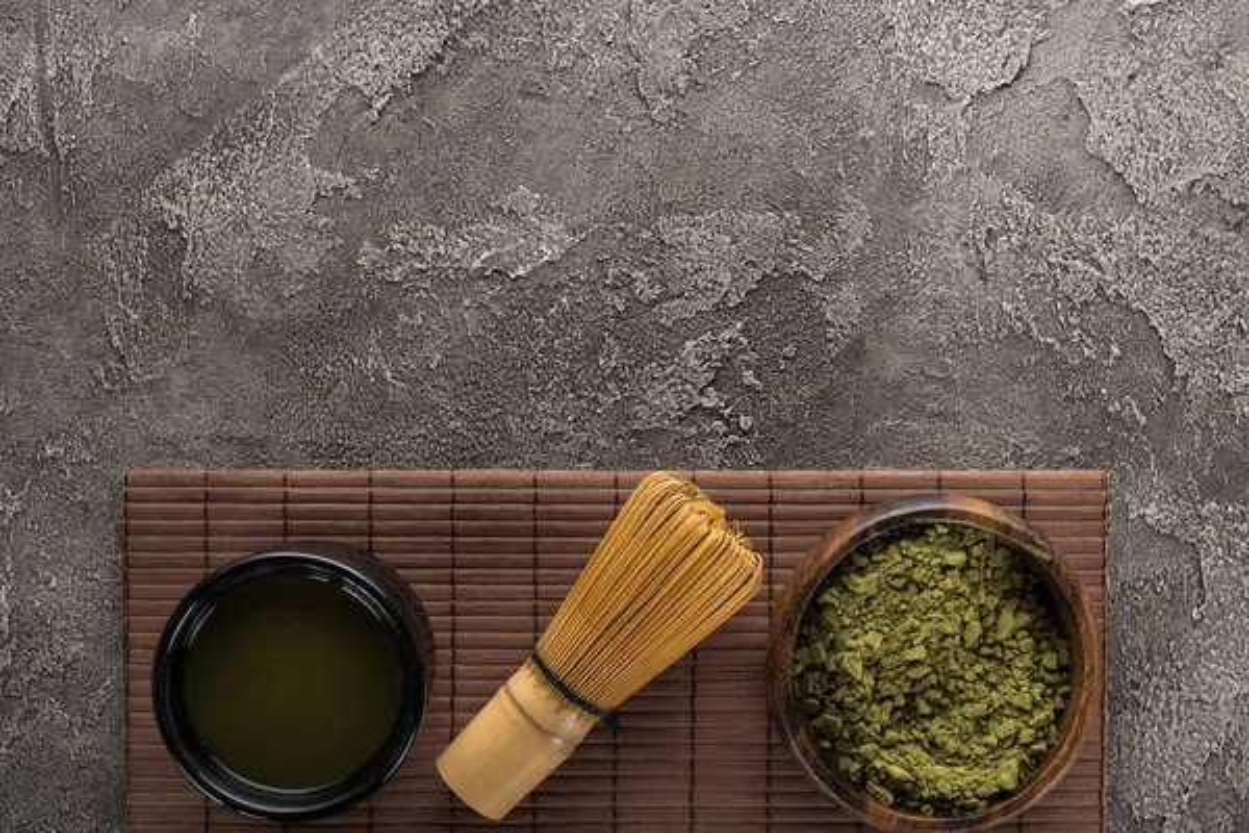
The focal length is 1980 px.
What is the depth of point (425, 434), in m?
0.66
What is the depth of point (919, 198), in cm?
66.3
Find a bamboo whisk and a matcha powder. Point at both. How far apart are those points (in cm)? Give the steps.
Bamboo whisk: at (608, 640), depth ≈ 58.2 cm
Matcha powder: at (933, 669), depth ≈ 58.4 cm
Offset in the image plane ≈ 9.6 cm
Depth offset = 58.4 − 58.2 = 0.2 cm
Straight-line distance = √(offset in the image plane² + depth offset²) = √(9.6² + 0.2²) = 9.6 cm
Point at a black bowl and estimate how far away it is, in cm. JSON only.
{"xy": [371, 594], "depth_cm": 57.6}
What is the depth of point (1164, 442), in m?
0.66
